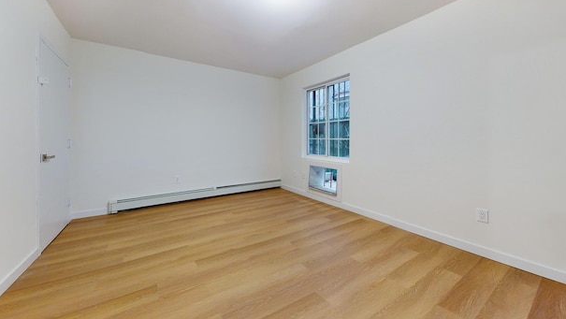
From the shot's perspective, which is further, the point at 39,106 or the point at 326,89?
the point at 326,89

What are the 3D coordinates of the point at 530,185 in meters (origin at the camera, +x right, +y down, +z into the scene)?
(2.02, 0.21, 1.81)

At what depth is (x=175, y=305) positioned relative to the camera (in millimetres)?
1424

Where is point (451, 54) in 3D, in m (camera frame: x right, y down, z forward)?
(1.69, -1.05, 2.23)

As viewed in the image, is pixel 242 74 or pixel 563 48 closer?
pixel 563 48

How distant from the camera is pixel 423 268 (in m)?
1.86

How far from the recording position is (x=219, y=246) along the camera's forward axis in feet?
7.33

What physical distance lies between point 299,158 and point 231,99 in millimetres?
1774

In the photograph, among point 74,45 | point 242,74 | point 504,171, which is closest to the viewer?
point 504,171

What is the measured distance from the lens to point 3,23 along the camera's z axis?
5.15 ft

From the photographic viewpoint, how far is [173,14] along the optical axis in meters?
2.41

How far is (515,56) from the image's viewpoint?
6.07 ft

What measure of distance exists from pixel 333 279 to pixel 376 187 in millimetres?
1638

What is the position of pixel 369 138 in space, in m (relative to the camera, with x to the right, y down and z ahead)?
(1.19, -0.28, 3.06)

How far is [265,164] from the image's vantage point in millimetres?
4832

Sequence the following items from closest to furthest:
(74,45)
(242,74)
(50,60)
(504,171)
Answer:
(504,171), (50,60), (74,45), (242,74)

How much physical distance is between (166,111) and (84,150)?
121cm

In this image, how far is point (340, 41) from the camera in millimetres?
3066

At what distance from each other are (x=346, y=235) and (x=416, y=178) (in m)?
1.04

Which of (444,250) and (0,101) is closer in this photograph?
(0,101)

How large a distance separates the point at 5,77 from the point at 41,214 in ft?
4.14

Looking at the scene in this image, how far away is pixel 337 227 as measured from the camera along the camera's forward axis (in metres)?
2.72

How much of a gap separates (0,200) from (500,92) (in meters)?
3.96
